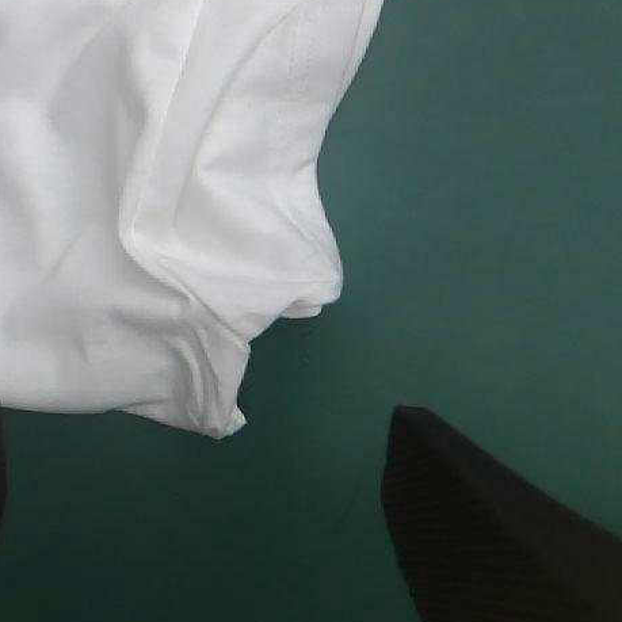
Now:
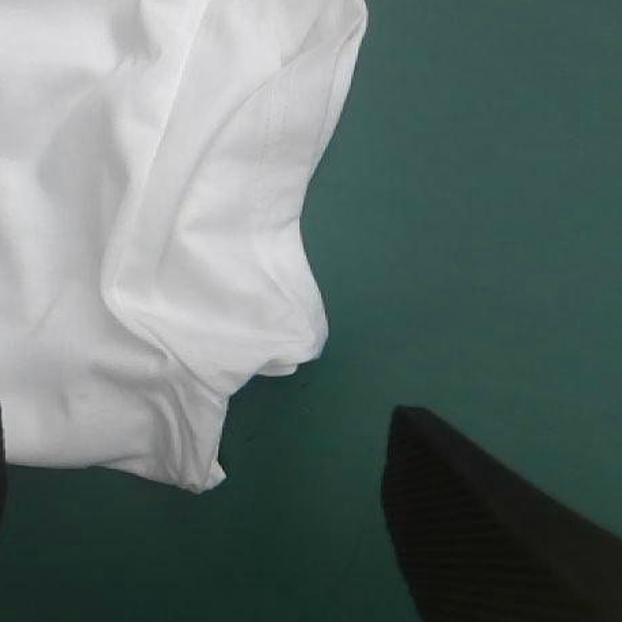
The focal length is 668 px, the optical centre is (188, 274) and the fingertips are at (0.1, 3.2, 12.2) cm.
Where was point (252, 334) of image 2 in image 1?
[275, 275]
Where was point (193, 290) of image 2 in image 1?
[212, 232]
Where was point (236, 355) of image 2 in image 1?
[260, 297]
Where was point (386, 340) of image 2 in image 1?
[400, 287]
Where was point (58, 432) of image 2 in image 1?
[77, 378]
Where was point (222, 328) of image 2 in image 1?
[242, 271]
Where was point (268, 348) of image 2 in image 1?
[292, 289]
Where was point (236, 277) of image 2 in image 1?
[256, 218]
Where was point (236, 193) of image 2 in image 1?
[257, 130]
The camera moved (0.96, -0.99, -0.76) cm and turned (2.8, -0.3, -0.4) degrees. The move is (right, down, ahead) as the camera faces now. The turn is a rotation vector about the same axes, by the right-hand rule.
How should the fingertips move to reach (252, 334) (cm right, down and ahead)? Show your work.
In image 1: (275, 275)
Lens distortion: small
With the camera's turn undone = (275, 275) rotated by (-2.8, 0.3, 0.4) degrees = (279, 308)
Shift in x = 279 − 252 = 27 px
Pixels from centre = 279 − 188 = 91 px
Depth = (focal length × move right − pixels from centre × move ahead) / shift = (668 × 0.96 − 91 × (-0.76)) / 27 = (641.28 − (-69.16)) / 27 = 710.44 / 27 = 26.3 cm
Right of the camera = (x − centre x) × depth / focal length = (252 − 188) × 26.3 / 668 = 2.5 cm
Down from the camera = (y − centre y) × depth / focal length = (334 − 274) × 26.3 / 668 = 2.4 cm
Offset = (right, down, depth) − fingertips = (2.5, 2.4, 26.3) − (0.1, 3.2, 12.2) = (2.4, -0.8, 14.1) cm
Is that point where the fingertips would close? no
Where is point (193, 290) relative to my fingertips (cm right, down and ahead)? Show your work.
In image 1: (212, 232)
Lens distortion: small
With the camera's turn undone = (212, 232) rotated by (-2.8, 0.3, 0.4) degrees = (216, 265)
Shift in y = 265 − 290 = -25 px
Pixels from centre = 265 − 274 = -9 px
Depth = (focal length × move down − pixels from centre × move ahead) / shift = (668 × (-0.99) − (-9) × (-0.76)) / (-25) = (-661.32 − 6.84) / (-25) = -668.16 / (-25) = 26.7 cm
Right of the camera = (x − centre x) × depth / focal length = (193 − 188) × 26.7 / 668 = 0.2 cm
Down from the camera = (y − centre y) × depth / focal length = (290 − 274) × 26.7 / 668 = 0.6 cm
Offset = (right, down, depth) − fingertips = (0.2, 0.6, 26.7) − (0.1, 3.2, 12.2) = (0.1, -2.6, 14.5) cm
Is that point where the fingertips would close? no
